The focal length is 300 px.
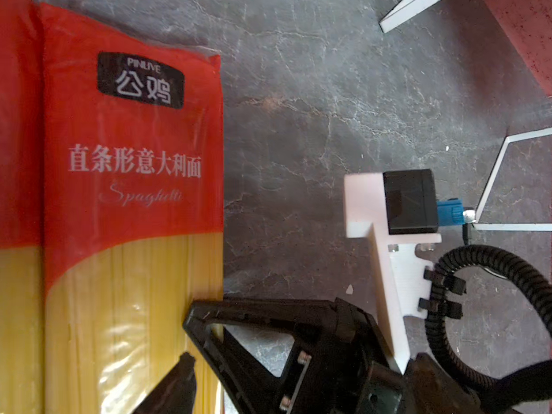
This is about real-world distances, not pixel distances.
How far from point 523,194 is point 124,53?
2.138 ft

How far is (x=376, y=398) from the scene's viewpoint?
106 mm

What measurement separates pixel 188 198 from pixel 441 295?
144 millimetres

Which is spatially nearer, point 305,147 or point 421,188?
point 421,188

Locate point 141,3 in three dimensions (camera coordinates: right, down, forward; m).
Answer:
(-0.081, -0.117, 0.190)

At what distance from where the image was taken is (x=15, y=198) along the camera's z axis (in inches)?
5.42

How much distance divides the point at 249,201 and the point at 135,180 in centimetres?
8.3

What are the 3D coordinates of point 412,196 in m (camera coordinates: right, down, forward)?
(0.068, -0.005, 0.142)

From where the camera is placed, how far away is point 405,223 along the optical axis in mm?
140

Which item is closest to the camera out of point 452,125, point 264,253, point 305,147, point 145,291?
point 145,291

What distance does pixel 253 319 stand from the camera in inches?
6.10

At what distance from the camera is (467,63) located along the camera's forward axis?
42.1 cm

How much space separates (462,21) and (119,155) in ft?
1.65

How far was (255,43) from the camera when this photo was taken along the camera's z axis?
23.1cm

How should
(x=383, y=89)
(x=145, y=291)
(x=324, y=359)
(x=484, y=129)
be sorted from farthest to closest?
1. (x=484, y=129)
2. (x=383, y=89)
3. (x=145, y=291)
4. (x=324, y=359)

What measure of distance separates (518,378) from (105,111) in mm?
218

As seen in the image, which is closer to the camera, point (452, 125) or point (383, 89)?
point (383, 89)

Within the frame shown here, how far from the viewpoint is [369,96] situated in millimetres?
299

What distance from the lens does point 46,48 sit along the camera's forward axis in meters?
0.15

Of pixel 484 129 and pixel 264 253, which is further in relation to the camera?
pixel 484 129

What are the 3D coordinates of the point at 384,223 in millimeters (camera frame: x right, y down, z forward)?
(53, 8, 142)

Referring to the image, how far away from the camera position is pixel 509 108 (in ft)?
1.65

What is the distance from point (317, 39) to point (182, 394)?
268 millimetres
